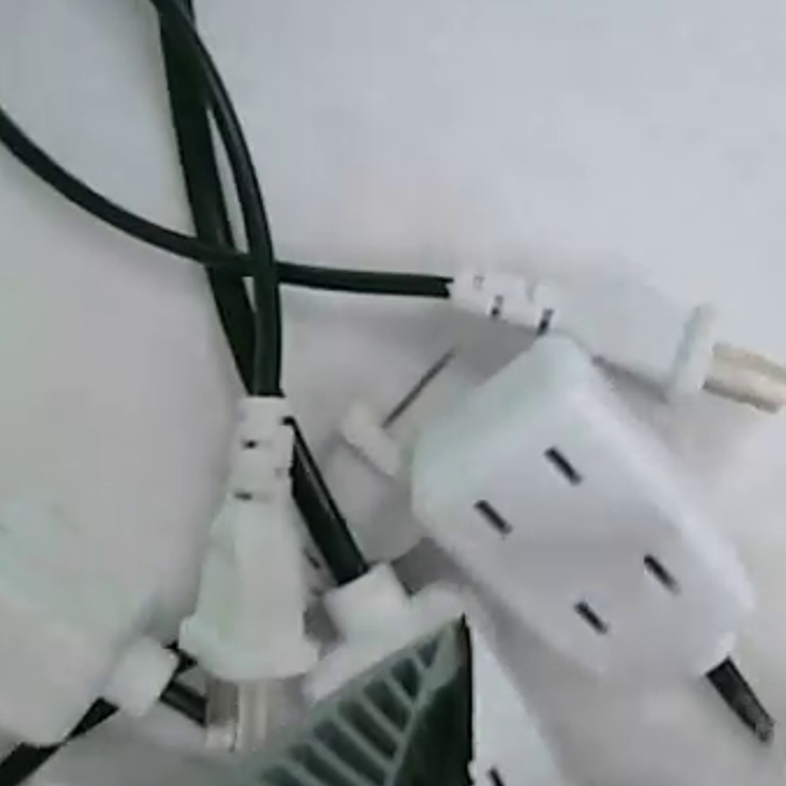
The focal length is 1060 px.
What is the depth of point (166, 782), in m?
0.158
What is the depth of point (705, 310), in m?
0.142
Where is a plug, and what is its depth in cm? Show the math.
Position in the image: (629, 324)
Endpoints: (621, 368), (647, 287)
Span in pixels = sqrt((647 - 621)^2 + (368 - 287)^2) = 85 px
Actual span: about 1.2 cm
Distance from the camera = focal length * actual span / span in pixels = 1060 * 1.2 / 85 = 15.0 cm
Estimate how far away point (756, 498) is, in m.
0.153
